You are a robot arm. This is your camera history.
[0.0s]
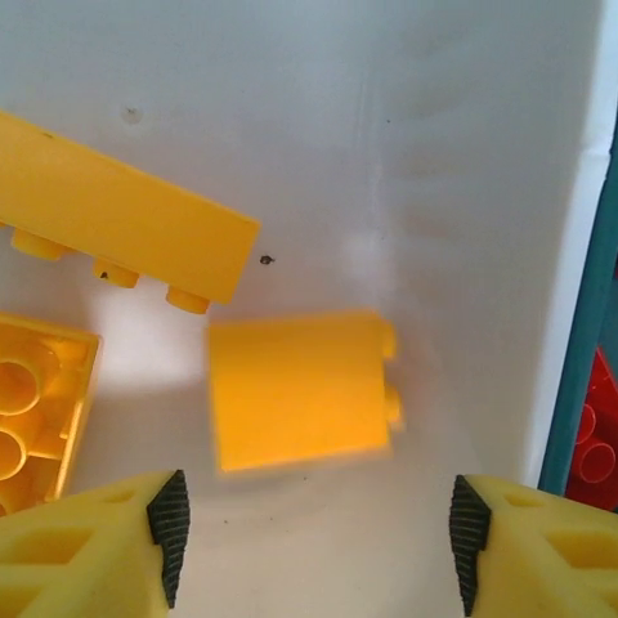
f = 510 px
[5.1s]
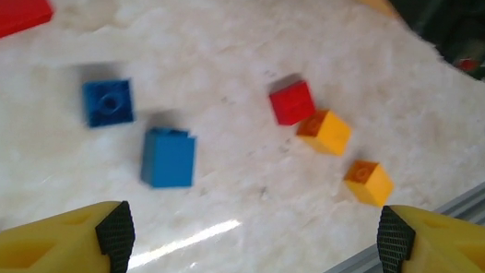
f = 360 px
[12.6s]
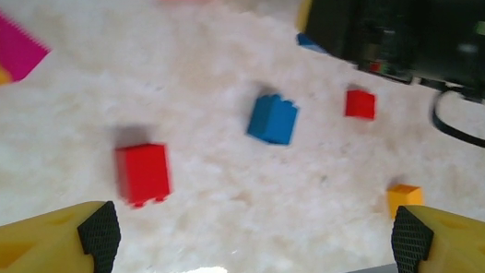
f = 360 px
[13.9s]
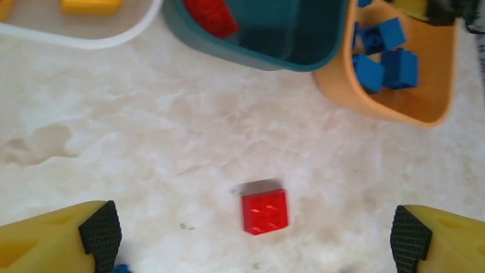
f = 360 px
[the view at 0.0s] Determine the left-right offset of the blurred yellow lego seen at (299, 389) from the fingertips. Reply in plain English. The left/right gap between the gripper fingers and the blurred yellow lego seen at (299, 389) measures 0.5 cm left.
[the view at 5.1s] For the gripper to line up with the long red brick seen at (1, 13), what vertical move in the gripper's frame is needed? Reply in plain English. In the wrist camera image, the vertical offset of the long red brick seen at (1, 13) from the gripper's pointing line is 1.9 cm up.
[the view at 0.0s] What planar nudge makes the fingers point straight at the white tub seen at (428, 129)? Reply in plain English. For a straight-on approach to the white tub seen at (428, 129), shift the end effector 2.7 cm right and 5.8 cm up.
